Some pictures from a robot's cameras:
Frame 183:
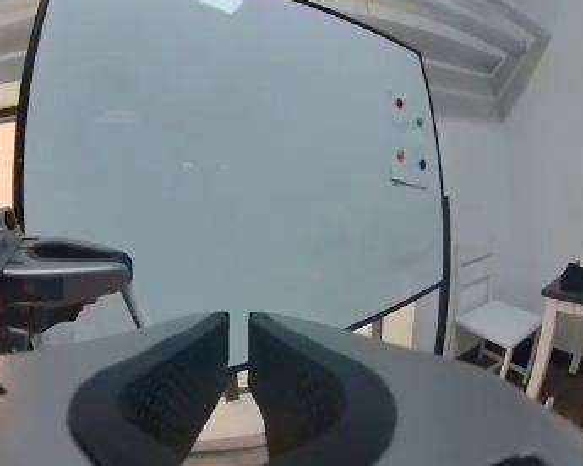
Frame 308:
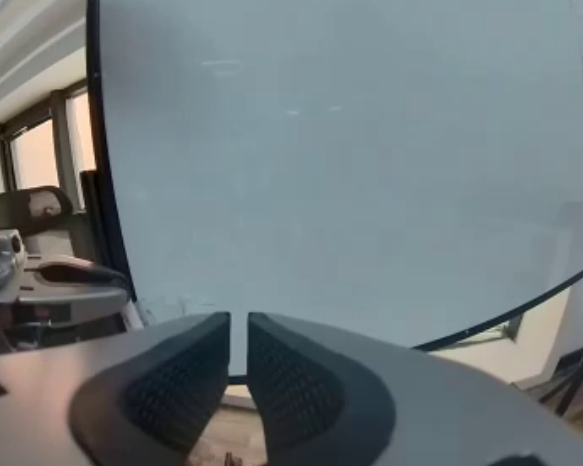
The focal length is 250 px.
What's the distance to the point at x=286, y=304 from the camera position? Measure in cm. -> 32.9 centimeters
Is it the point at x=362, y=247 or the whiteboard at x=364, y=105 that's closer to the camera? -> the whiteboard at x=364, y=105
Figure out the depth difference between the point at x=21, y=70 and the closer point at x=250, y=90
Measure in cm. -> 48.6 centimeters
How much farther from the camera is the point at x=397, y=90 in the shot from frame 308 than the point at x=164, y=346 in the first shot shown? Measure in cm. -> 20.1 centimeters
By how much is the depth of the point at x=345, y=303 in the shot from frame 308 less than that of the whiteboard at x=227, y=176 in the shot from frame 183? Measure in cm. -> 12.6 centimeters
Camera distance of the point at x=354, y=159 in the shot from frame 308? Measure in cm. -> 29.1 centimeters
